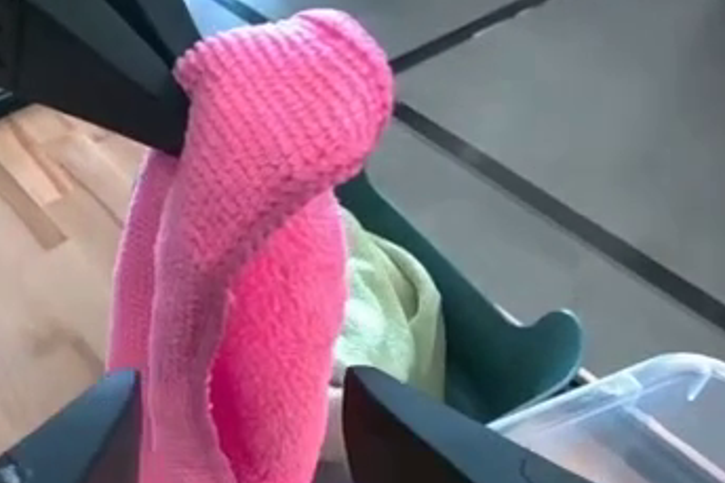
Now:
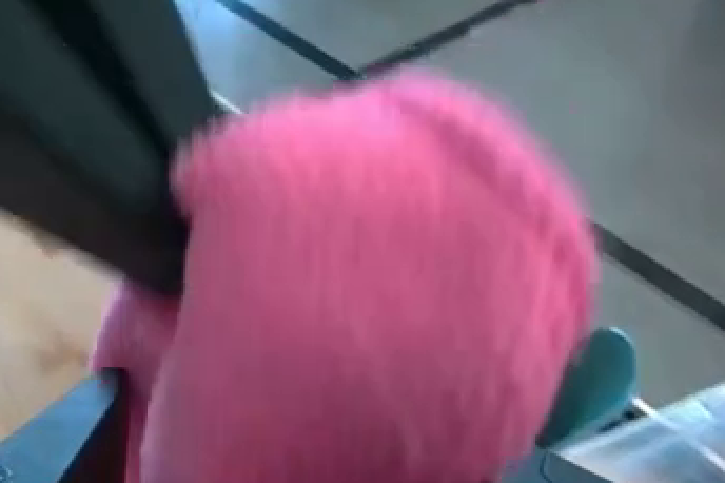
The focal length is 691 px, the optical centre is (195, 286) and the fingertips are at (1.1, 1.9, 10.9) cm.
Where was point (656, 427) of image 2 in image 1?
[597, 394]
